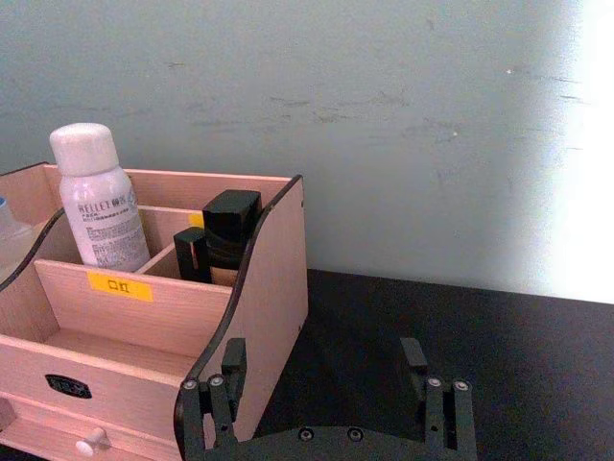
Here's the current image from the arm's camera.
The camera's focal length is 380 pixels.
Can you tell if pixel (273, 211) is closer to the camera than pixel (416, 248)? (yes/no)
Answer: yes
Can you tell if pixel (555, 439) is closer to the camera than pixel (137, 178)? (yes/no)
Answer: yes
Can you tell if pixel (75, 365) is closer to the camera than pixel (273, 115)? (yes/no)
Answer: yes
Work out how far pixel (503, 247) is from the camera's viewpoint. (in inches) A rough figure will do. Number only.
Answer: 15
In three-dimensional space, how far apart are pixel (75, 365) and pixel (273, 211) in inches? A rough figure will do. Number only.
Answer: 6
